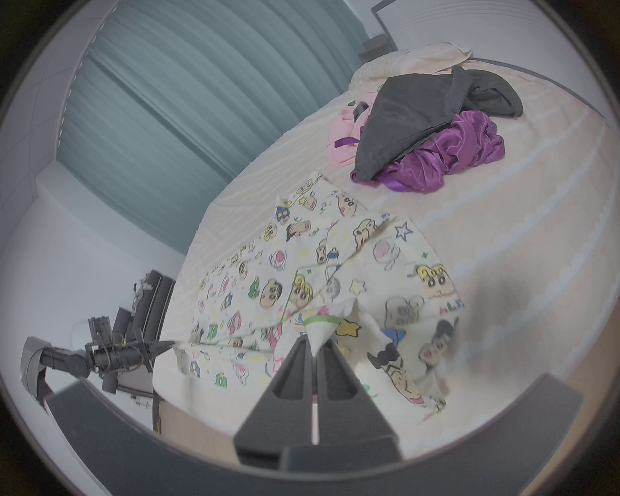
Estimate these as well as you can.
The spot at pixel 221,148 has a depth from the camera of 1.27 m.
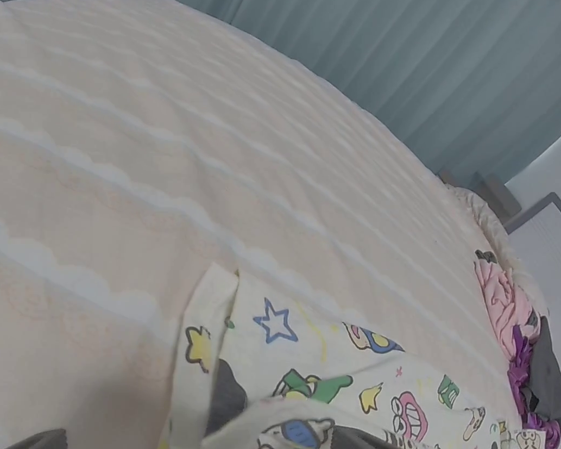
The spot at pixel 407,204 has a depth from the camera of 0.55 m.
